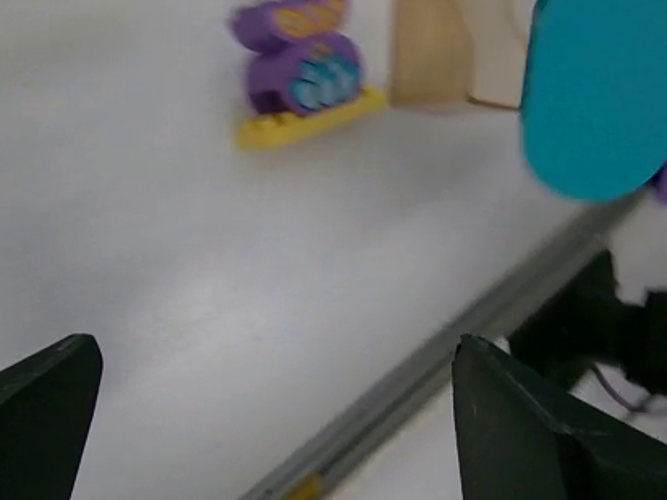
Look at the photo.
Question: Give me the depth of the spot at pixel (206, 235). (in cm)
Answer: 34.7

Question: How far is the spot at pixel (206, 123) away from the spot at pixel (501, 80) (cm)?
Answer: 29.5

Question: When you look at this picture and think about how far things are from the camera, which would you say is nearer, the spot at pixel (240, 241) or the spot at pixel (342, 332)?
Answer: spot at pixel (240, 241)

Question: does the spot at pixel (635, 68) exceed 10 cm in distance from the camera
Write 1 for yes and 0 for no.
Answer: 1

